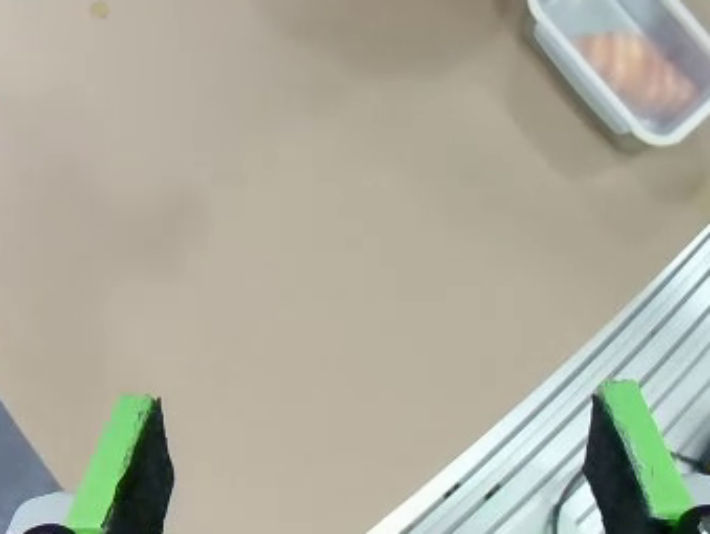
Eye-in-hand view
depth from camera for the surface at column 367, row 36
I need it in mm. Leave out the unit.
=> 652
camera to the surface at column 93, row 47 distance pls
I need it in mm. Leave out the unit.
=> 620
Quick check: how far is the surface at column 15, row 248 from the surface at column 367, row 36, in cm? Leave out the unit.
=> 35.6
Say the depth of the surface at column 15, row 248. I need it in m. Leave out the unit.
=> 0.592
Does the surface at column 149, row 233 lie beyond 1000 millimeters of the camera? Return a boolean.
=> false
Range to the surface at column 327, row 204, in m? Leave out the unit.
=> 0.625
